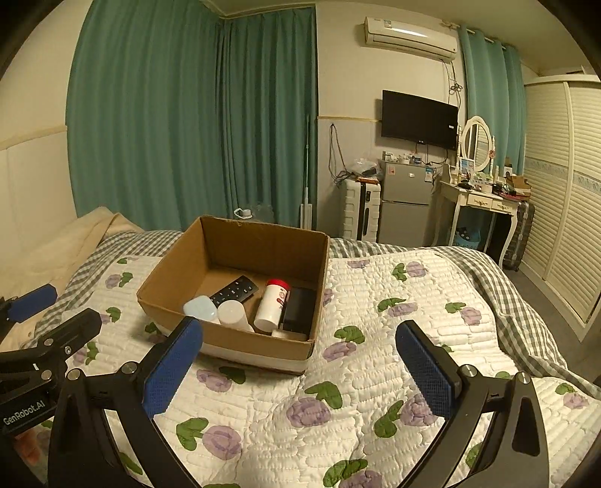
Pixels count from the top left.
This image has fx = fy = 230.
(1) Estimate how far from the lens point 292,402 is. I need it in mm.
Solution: Approximately 226 millimetres.
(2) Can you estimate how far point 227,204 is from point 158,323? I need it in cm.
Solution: Around 210.3 centimetres.
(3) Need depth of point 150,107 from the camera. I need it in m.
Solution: That's 0.966 metres.
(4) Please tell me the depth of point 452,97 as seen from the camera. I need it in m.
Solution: 1.397 metres or so.
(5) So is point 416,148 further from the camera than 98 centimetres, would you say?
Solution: yes
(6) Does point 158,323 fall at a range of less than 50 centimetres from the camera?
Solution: yes
